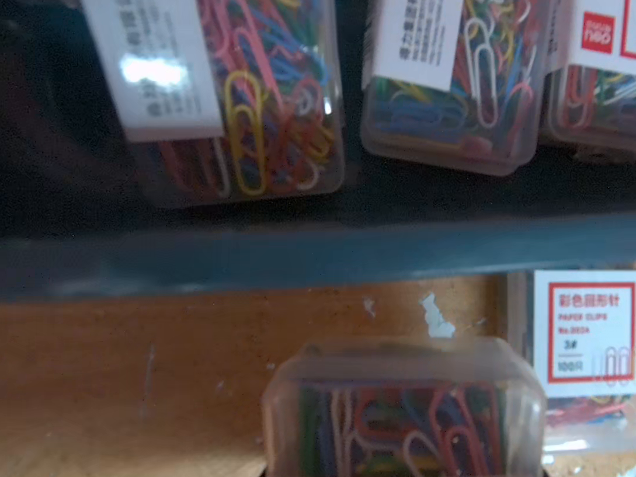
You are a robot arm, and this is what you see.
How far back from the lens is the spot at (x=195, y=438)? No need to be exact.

Looks like 13 centimeters.

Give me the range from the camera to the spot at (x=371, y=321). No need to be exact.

Depth: 13 centimeters.

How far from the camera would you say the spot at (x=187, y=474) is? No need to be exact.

It's about 13 centimeters away.

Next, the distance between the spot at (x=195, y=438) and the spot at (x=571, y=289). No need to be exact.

Looks like 12 centimeters.

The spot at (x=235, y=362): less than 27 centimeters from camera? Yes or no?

yes

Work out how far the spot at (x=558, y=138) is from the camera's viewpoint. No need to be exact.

Maybe 11 centimeters.

